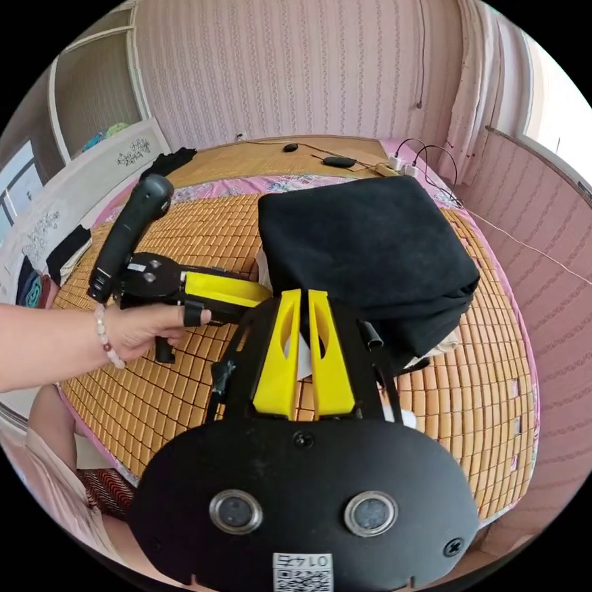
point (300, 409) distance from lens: 0.24 m
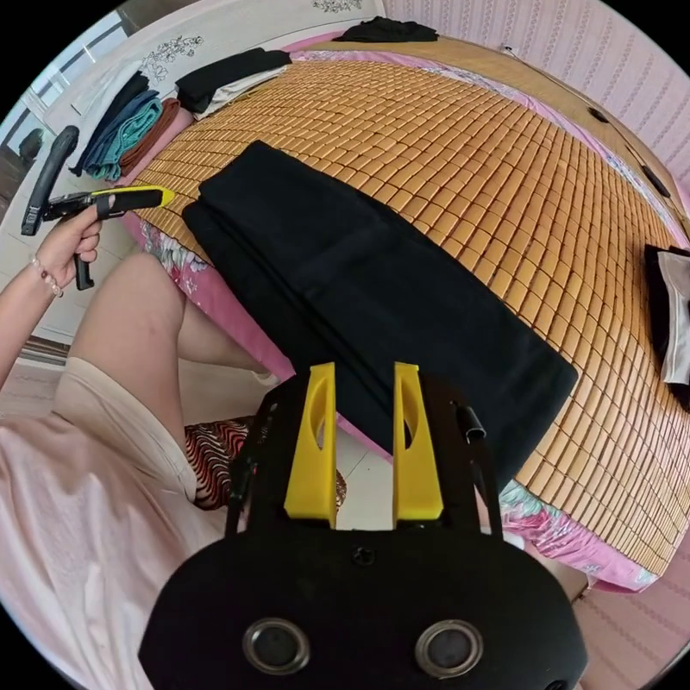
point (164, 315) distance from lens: 0.35 m
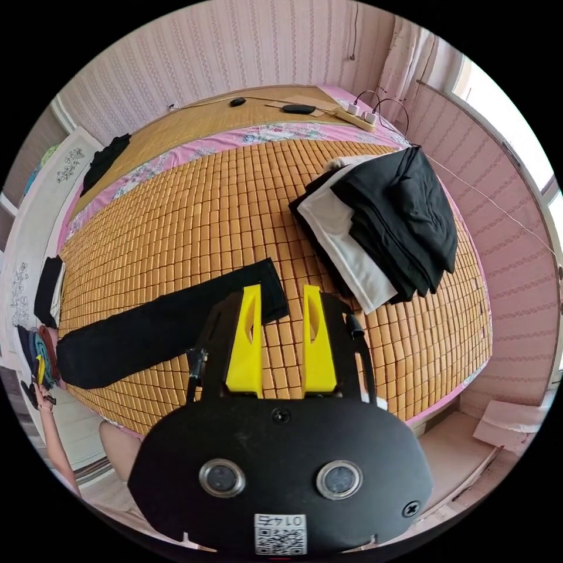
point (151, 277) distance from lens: 0.33 m
